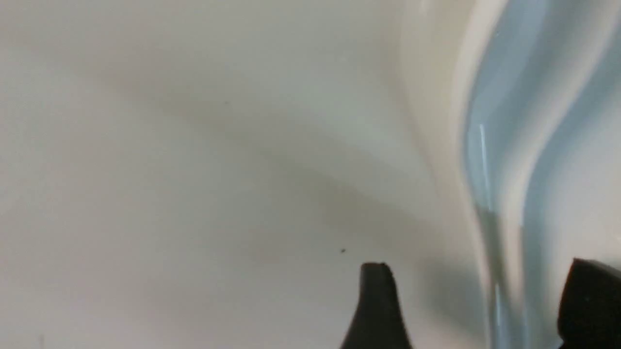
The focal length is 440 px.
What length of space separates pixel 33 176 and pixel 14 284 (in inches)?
1.60

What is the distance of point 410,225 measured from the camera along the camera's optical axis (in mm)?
144

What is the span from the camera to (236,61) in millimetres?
123

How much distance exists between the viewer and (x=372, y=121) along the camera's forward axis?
0.13 meters

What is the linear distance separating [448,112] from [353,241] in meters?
0.05

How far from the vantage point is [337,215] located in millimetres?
144

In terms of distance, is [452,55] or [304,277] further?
[304,277]

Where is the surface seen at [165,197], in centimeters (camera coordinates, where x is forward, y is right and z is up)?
(13.7, -4.8, -0.5)

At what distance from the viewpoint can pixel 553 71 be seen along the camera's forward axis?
0.12 meters

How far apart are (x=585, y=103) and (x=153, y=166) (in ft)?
0.42

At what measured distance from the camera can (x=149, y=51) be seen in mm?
120

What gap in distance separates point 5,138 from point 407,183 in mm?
119

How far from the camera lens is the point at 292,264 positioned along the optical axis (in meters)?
0.15

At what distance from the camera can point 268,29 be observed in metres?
0.12

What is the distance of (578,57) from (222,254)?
12.2 cm

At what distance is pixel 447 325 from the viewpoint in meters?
0.15

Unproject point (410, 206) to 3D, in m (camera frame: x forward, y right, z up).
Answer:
(0.142, 0.029, -0.008)

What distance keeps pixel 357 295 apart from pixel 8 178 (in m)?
0.12

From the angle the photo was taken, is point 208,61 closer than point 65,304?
Yes

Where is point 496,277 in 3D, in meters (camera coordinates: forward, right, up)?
(0.144, 0.058, -0.031)
